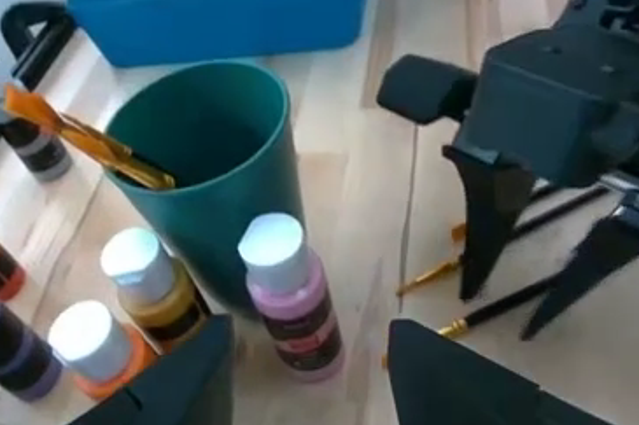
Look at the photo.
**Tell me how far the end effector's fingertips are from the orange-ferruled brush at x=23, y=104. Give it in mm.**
The orange-ferruled brush at x=23, y=104 lies roughly 157 mm from the fingertips.

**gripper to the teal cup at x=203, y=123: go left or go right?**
Horizontally, the teal cup at x=203, y=123 is offset from the gripper to the left.

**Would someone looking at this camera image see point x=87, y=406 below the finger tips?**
Yes.

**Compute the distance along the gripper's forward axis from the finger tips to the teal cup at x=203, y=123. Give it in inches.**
Projected onto the approach axis, the distance from the fingertips to the teal cup at x=203, y=123 comes to 7.6 in.

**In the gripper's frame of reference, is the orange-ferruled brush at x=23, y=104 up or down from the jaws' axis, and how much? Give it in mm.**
The up/down offset of the orange-ferruled brush at x=23, y=104 from the tool axis, in gripper coordinates, is 32 mm up.

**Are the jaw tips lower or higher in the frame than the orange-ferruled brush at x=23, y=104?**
The jaw tips are lower in the frame.

